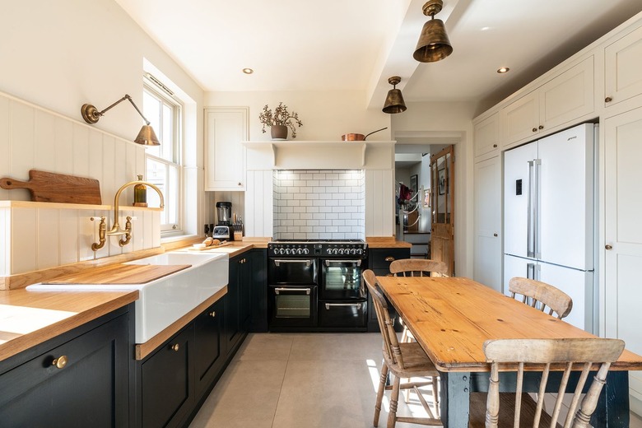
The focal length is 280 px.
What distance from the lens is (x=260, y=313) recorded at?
2979 mm

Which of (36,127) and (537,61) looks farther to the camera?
(537,61)

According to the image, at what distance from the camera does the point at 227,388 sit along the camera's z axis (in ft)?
6.66

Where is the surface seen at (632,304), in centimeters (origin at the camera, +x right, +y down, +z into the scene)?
(196, 57, 179)

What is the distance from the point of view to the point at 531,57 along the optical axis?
8.64ft

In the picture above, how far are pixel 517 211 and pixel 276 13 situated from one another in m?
2.81

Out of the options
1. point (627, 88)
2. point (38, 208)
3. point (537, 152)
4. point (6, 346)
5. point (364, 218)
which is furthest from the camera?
point (364, 218)

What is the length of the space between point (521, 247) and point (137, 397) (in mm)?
3179

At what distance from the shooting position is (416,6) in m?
1.69

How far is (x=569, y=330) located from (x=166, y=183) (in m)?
3.27

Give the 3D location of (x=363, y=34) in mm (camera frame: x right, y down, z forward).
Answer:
(350, -1480, 2348)

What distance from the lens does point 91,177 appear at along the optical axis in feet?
5.66

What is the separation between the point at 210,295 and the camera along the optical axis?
1.86 metres

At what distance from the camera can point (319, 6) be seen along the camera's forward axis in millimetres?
2027

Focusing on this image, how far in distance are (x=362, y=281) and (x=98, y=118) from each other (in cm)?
252

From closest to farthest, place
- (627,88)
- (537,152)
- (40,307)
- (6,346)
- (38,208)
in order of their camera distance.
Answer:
(6,346) < (40,307) < (38,208) < (627,88) < (537,152)

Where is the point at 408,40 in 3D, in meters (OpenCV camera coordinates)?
(0.62, -1.23, 2.01)

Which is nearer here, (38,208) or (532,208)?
(38,208)

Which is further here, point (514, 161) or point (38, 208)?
point (514, 161)

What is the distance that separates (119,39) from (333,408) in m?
2.92

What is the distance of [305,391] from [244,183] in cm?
223

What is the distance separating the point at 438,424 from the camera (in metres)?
1.37

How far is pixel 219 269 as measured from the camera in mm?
2021
